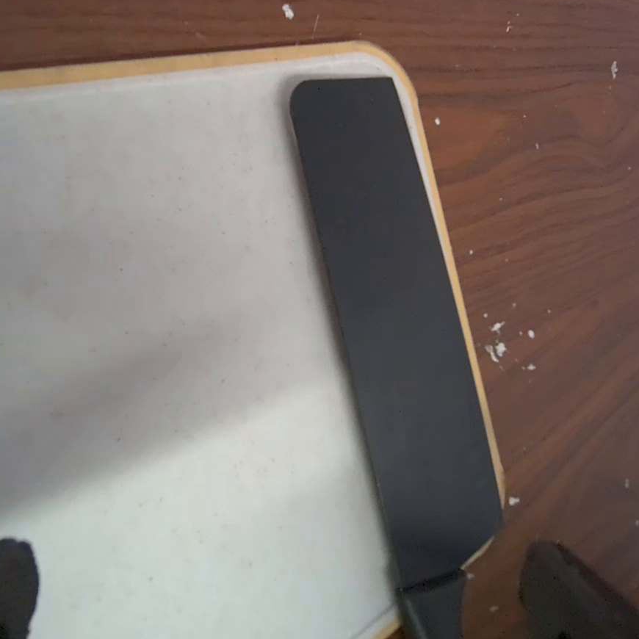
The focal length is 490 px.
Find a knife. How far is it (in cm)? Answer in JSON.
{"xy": [376, 214], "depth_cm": 18.9}
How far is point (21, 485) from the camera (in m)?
0.127
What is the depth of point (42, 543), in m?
0.128
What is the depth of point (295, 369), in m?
0.169
